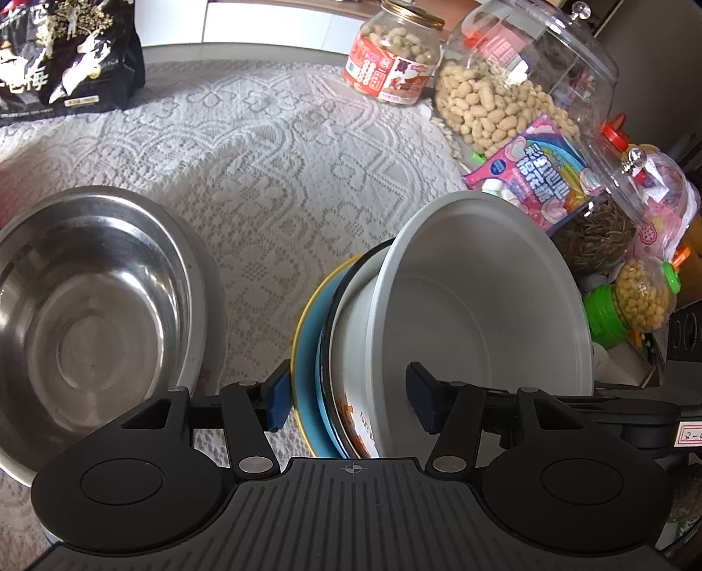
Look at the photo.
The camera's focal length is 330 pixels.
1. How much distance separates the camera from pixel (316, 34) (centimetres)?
121.6
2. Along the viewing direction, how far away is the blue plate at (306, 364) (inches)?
4.7
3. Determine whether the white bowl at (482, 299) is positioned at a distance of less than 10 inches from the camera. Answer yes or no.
yes
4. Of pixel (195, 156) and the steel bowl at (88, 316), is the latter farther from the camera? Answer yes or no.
no
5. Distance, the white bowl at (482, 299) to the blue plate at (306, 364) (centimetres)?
11.2
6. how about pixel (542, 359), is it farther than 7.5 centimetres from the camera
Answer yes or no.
yes
